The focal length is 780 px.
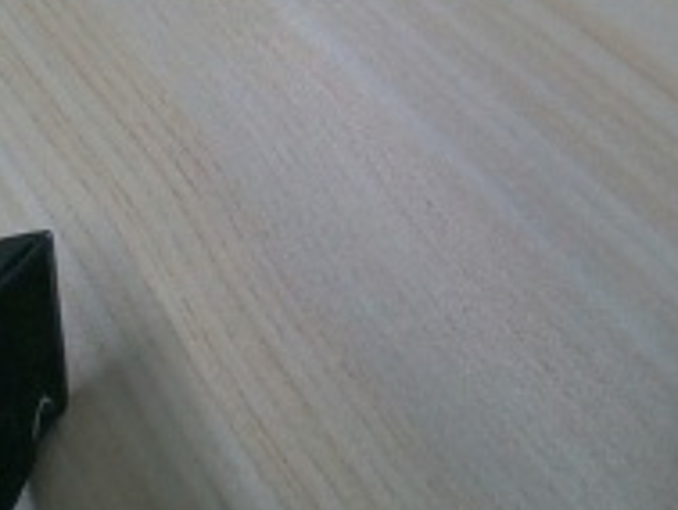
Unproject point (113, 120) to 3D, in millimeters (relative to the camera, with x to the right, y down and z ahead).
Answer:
(-34, -20, 117)

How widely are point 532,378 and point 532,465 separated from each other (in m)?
0.011

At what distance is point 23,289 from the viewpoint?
0.077 m

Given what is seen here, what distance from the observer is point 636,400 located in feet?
0.323

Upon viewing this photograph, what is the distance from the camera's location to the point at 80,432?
9.9 cm

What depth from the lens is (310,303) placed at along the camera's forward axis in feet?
0.344

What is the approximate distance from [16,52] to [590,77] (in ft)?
0.297

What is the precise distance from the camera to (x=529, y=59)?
120 millimetres

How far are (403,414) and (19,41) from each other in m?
0.084

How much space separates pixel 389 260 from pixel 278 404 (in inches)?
0.96

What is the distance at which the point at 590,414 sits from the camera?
0.098m

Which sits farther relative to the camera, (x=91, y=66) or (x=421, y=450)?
(x=91, y=66)

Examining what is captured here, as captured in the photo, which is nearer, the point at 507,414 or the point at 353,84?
the point at 507,414

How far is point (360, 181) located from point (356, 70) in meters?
0.020

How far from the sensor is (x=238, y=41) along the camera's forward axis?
0.403ft

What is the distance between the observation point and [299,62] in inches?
4.75

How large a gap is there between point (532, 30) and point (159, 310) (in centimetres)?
7.2

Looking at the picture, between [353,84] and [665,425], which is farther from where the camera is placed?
[353,84]

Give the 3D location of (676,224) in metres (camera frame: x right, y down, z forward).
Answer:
(0.047, -0.004, 0.108)

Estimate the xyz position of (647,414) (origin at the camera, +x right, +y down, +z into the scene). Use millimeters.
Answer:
(39, 20, 98)

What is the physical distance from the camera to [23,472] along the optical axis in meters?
0.080
